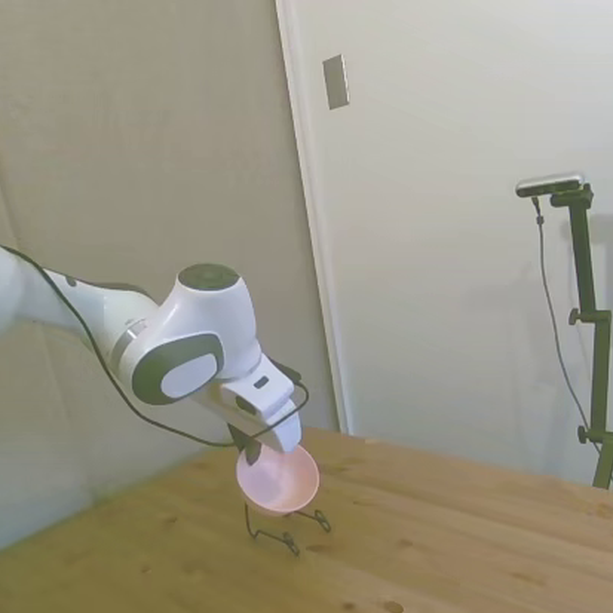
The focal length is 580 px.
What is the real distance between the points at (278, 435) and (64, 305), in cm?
29.5
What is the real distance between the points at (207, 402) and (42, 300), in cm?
28.1
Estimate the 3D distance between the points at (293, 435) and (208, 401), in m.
0.15
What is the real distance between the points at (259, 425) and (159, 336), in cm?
20.2
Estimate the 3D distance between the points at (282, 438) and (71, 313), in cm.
29.3
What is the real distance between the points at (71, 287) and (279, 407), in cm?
28.1
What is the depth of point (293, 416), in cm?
77.3
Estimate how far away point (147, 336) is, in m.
0.64
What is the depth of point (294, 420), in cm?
77.7
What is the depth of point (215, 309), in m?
0.66
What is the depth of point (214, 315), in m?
0.67
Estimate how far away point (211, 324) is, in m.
0.67
